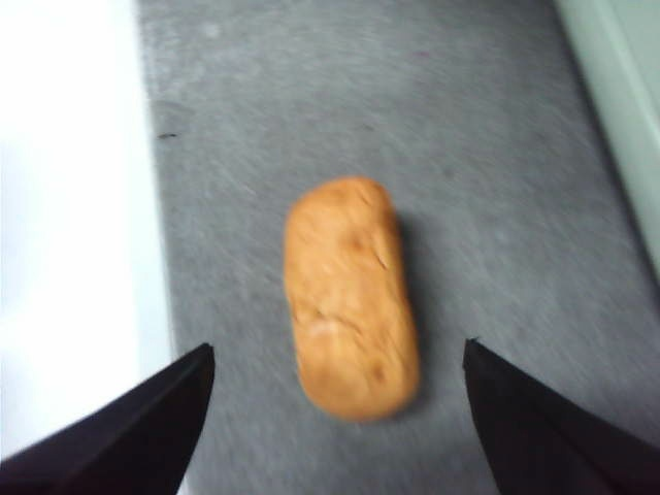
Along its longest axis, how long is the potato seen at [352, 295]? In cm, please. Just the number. 9.4
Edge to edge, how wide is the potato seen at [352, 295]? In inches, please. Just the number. 1.8
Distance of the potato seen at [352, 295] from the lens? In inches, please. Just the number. 6.6
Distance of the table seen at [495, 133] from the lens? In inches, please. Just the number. 9.4
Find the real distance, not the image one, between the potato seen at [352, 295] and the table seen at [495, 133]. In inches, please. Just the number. 5.1
